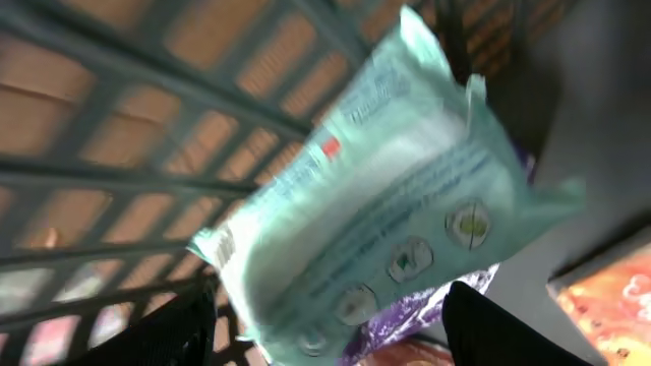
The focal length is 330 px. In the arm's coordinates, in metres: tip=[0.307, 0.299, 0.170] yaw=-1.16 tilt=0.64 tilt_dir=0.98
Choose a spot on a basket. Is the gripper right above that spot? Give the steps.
Basket: pixel (102, 178)
Where the gripper would land: (324, 300)
Offset right in the image: about -0.053 m
Offset up in the image: about 0.034 m
Image right, in the arm's axes = (cos(yaw), sin(yaw)) = (cos(-1.16), sin(-1.16)) = (0.399, -0.917)
Image up, in the arm's axes = (-sin(yaw), cos(yaw)) = (0.917, 0.399)
Move = offset right * image right + offset up * image up = -0.053 * (0.399, -0.917) + 0.034 * (0.917, 0.399) = (0.010, 0.062) m
Target = tip + move = (0.307, 0.299) + (0.010, 0.062) = (0.317, 0.361) m
Distance to move = sqrt(0.010^2 + 0.062^2) = 0.063 m
Lined up (within 0.02 m)? 0.063 >= 0.02, so no
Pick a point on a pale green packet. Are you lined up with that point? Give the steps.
Pale green packet: pixel (378, 209)
Where the gripper would land: (324, 300)
Offset right in the image: about 0.017 m
Offset up in the image: about 0.026 m
Image right, in the arm's axes = (cos(yaw), sin(yaw)) = (cos(-1.16), sin(-1.16)) = (0.399, -0.917)
Image up, in the arm's axes = (-sin(yaw), cos(yaw)) = (0.917, 0.399)
Move = offset right * image right + offset up * image up = 0.017 * (0.399, -0.917) + 0.026 * (0.917, 0.399) = (0.031, -0.005) m
Target = tip + move = (0.307, 0.299) + (0.031, -0.005) = (0.338, 0.294) m
Distance to move = sqrt(0.031^2 + (-0.005)^2) = 0.031 m
Lined up (within 0.02 m)? 0.031 >= 0.02, so no
